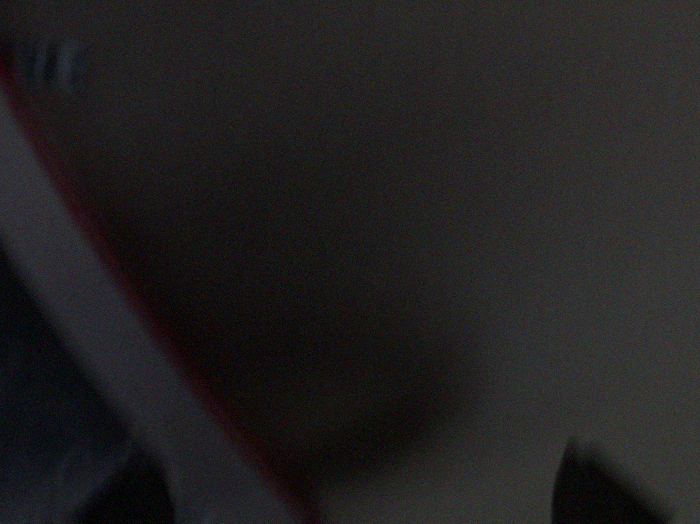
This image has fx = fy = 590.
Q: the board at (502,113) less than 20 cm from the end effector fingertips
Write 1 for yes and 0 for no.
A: 1
